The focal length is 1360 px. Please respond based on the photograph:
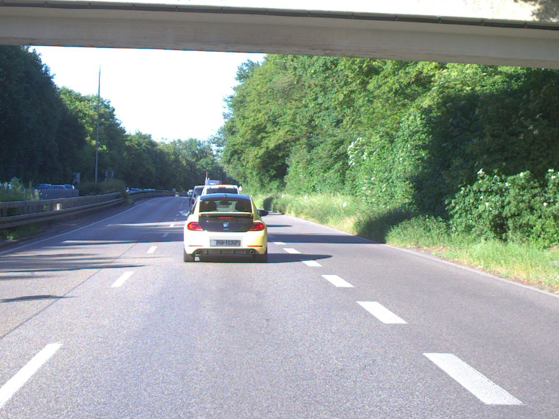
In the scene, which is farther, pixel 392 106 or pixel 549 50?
pixel 392 106

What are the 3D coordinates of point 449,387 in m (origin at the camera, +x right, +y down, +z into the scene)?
(1.36, 1.42, 10.94)

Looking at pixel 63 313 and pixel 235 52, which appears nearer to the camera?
pixel 63 313

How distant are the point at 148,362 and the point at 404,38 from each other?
71.2ft

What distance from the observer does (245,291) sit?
67.1 ft

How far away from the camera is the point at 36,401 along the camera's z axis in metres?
9.88

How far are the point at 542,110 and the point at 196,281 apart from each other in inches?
682

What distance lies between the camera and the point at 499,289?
72.6ft

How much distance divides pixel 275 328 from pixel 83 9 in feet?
57.0

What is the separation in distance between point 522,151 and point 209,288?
18.5m

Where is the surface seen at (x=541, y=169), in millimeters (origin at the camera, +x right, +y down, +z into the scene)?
(7182, -1091, 37401)

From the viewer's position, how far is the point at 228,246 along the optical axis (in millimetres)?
27516

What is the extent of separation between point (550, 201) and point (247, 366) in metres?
26.5

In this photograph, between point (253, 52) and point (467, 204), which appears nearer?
point (253, 52)

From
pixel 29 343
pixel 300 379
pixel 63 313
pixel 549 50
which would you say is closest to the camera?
pixel 300 379

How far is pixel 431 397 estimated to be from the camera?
1037cm

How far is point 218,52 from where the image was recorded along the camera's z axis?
35.0 metres

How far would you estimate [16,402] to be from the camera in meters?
9.86

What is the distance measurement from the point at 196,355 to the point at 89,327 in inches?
110

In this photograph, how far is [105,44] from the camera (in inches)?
1329

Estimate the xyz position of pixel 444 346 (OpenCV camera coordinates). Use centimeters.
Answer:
(168, 138, 1382)

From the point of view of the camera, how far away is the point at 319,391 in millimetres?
10643

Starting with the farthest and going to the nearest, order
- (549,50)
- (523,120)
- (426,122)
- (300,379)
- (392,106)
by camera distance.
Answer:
(392,106) → (426,122) → (523,120) → (549,50) → (300,379)
